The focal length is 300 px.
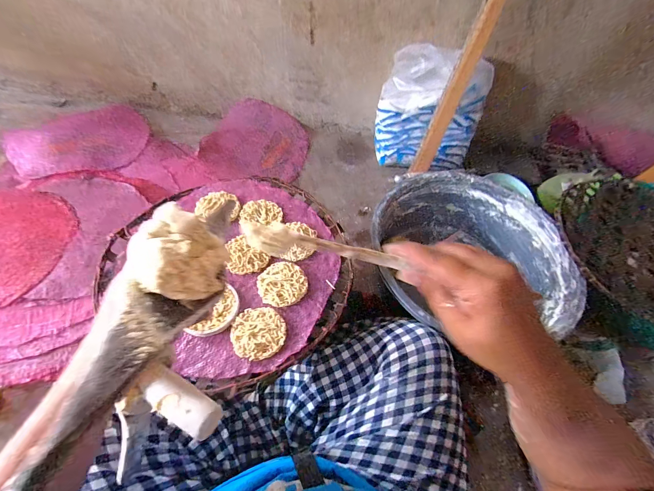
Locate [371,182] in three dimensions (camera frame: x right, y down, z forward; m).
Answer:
(0.138, -0.199, 0.944)

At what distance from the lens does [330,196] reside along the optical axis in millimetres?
886

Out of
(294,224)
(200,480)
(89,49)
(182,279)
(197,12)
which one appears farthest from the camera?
(89,49)

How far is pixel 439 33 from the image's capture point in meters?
0.771

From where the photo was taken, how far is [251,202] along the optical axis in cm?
56.2

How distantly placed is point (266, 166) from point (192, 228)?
2.392ft

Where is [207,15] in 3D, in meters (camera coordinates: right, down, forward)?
(-0.321, -0.617, 0.804)

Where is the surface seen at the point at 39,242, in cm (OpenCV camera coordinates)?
(-65.9, -0.8, 68.8)

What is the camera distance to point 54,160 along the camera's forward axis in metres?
0.812

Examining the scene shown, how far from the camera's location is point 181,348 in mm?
421

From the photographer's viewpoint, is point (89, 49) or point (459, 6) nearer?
point (459, 6)

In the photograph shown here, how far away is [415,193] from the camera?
2.394 ft

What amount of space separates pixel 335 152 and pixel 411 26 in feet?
1.268

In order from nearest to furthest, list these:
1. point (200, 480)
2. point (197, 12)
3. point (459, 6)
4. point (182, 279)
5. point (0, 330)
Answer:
point (182, 279)
point (200, 480)
point (0, 330)
point (459, 6)
point (197, 12)

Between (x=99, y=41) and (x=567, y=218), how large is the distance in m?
1.365

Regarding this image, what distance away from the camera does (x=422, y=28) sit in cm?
76.9

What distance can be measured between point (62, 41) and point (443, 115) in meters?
1.132

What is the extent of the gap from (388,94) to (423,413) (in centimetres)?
79.9

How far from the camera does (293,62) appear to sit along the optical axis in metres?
0.857

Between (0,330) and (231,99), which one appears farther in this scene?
(231,99)

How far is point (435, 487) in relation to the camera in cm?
37.7

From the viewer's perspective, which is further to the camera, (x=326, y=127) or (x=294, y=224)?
(x=326, y=127)

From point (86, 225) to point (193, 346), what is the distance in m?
0.540
